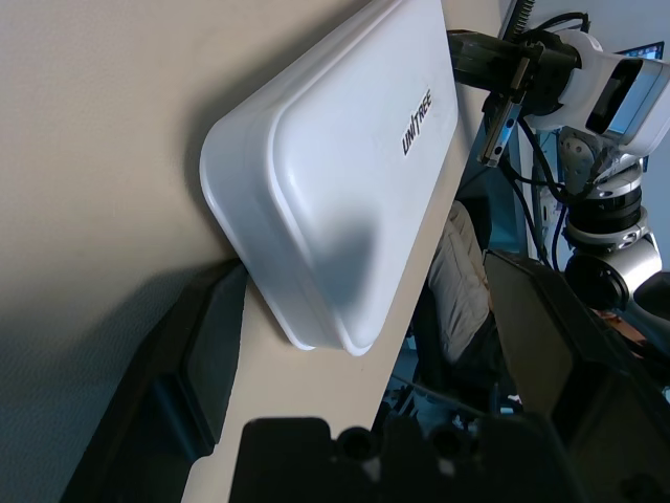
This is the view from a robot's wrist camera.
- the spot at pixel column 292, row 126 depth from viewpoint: 11.0 centimeters
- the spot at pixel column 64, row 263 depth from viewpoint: 8.7 centimeters
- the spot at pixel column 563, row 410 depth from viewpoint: 8.2 centimeters
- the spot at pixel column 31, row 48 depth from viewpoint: 8.0 centimeters
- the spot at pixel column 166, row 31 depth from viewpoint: 10.5 centimeters
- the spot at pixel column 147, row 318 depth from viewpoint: 10.5 centimeters
